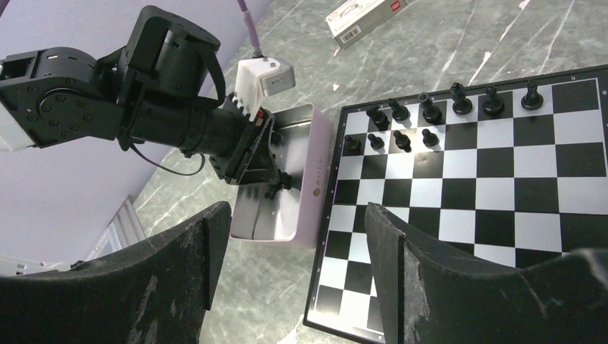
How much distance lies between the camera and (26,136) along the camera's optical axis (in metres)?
0.251

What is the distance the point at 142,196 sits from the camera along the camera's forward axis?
0.695 m

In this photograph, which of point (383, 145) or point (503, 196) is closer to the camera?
point (503, 196)

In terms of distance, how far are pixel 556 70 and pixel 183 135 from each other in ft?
1.279

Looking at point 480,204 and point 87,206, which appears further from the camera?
point 87,206

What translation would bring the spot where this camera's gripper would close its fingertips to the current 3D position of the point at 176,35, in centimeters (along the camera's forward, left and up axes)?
(12.4, 11.3, 13.8)

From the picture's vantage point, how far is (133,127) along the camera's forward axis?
29.2 cm

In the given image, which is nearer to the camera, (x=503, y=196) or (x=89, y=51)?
(x=503, y=196)

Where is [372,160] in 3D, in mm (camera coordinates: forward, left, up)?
(378, -76, 12)

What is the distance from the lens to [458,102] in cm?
33.1

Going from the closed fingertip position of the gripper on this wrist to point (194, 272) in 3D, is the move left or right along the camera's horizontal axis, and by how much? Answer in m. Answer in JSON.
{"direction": "left", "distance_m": 0.033}

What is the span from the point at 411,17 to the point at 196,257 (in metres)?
0.466

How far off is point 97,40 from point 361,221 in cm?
56.5

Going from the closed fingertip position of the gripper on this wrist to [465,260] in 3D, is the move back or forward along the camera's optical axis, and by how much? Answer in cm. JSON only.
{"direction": "back", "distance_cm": 7.4}

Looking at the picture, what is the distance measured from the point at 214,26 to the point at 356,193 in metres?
0.512

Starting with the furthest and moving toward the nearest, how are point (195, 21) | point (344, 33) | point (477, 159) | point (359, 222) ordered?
point (195, 21) > point (344, 33) > point (359, 222) > point (477, 159)

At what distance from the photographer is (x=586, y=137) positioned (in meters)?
0.267

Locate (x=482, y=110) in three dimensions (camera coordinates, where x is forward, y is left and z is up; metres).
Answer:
(0.325, -0.182, 0.063)

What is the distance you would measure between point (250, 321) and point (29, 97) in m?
0.339

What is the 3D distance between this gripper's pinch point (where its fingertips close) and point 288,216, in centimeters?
29.3

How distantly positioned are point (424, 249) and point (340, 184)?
30.7cm

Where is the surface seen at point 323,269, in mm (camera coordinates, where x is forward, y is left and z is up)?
(361, -16, -115)

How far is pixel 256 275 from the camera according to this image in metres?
0.433

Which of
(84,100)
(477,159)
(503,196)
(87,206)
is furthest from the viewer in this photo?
(87,206)

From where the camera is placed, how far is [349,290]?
335 millimetres

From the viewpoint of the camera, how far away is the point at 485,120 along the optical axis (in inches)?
12.62

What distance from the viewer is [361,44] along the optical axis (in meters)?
0.486
